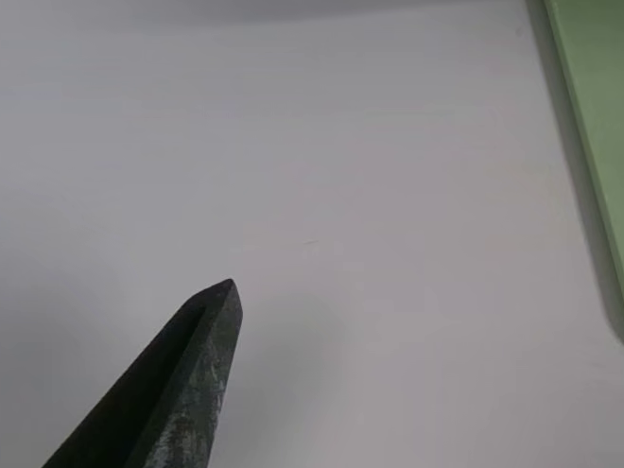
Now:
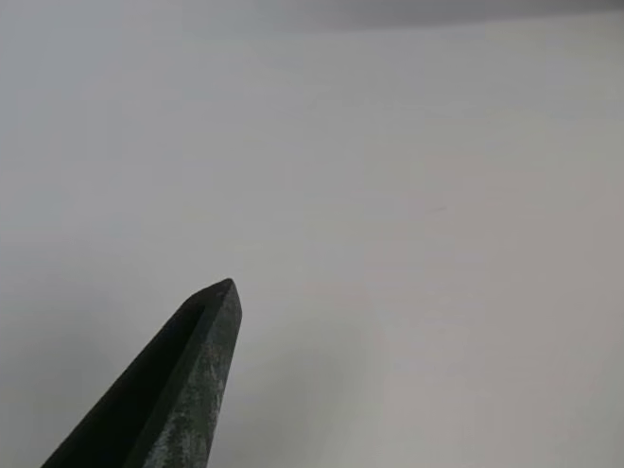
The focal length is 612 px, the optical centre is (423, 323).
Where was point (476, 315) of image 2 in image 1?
[364, 369]
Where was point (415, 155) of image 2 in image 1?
[284, 183]
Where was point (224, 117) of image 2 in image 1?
[51, 149]
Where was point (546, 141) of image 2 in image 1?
[434, 158]
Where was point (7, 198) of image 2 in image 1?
out of view
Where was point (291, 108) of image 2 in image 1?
[133, 133]
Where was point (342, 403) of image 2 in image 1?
out of view
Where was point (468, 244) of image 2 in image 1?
[351, 286]
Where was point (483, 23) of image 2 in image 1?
[355, 20]
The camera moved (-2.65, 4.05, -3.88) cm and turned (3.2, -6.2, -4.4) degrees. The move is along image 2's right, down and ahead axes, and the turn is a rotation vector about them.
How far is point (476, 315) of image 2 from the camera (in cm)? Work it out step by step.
Match in image 1: (364, 369)
Lens distortion: small
With the camera's turn undone = (364, 369) rotated by (-3.2, 6.2, 4.4) degrees = (426, 401)
Shift in y = 401 − 315 = 86 px
Pixels from centre = 401 − 323 = 78 px
Depth = (focal length × move down − pixels from centre × move ahead) ÷ shift = (612 × 4.05 − 78 × (-3.88)) ÷ 86 = (2478.6 − (-302.64)) ÷ 86 = 2781.24 ÷ 86 = 32.3 cm
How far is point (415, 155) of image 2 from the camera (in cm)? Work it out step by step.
Match in image 1: (284, 183)
Lens distortion: small
With the camera's turn undone = (284, 183) rotated by (-3.2, 6.2, 4.4) degrees = (363, 213)
Shift in y = 213 − 155 = 58 px
Pixels from centre = 213 − 323 = -110 px
Depth = (focal length × move down − pixels from centre × move ahead) ÷ shift = (612 × 4.05 − (-110) × (-3.88)) ÷ 58 = (2478.6 − 426.8) ÷ 58 = 2051.8 ÷ 58 = 35.4 cm
